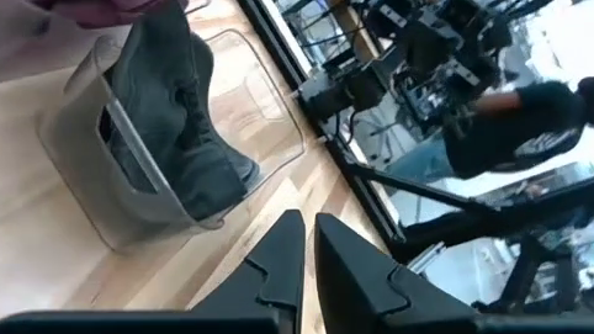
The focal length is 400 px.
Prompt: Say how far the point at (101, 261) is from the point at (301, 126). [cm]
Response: Approximately 55.3 centimetres.

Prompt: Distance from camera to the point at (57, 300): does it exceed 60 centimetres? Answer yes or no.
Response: No.

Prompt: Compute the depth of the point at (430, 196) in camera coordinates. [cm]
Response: Approximately 83.8 centimetres.

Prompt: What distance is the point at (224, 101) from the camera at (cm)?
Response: Approximately 62.9 centimetres.

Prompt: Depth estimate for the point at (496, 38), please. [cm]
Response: Approximately 56.9 centimetres.

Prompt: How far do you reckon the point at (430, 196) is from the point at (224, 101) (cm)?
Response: Approximately 47.4 centimetres.

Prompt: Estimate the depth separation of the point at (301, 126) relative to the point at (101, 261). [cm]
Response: Approximately 49.9 centimetres.

